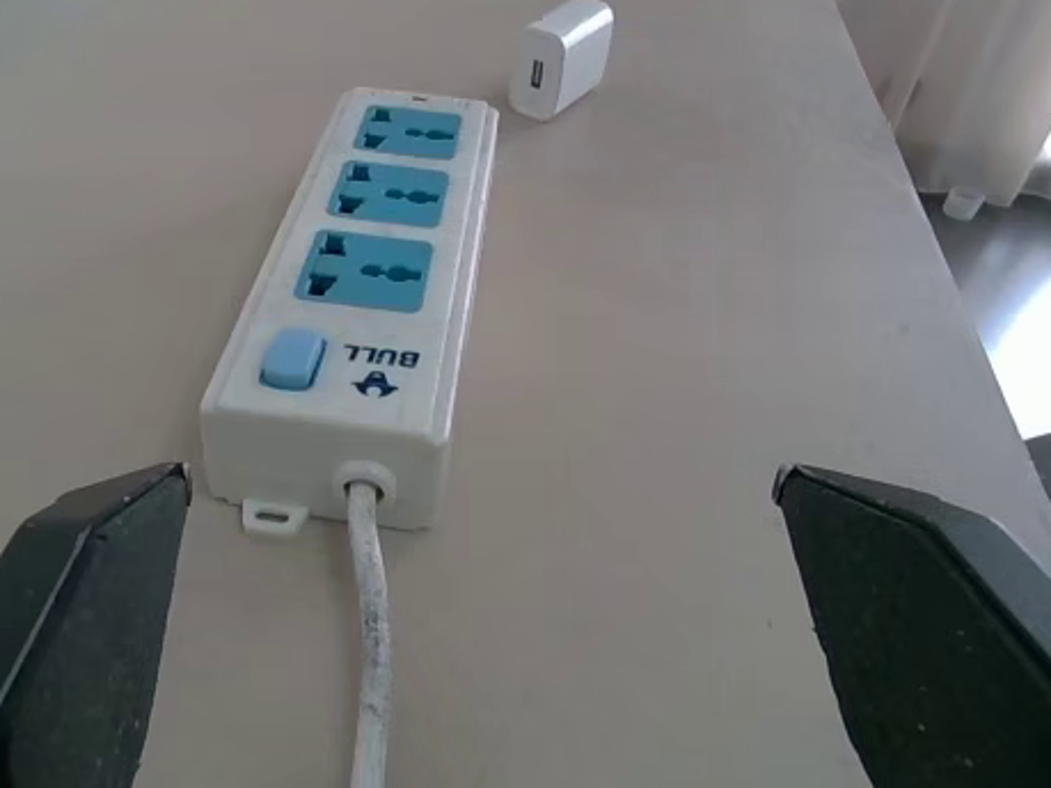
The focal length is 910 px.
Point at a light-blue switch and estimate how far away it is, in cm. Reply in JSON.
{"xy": [296, 353], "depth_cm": 20.3}
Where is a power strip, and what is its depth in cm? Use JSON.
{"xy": [333, 390], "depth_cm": 19.9}
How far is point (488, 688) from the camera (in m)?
0.19
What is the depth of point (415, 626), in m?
0.20
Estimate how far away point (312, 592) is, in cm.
20.7
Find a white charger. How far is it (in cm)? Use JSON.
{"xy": [566, 44], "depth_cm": 34.9}
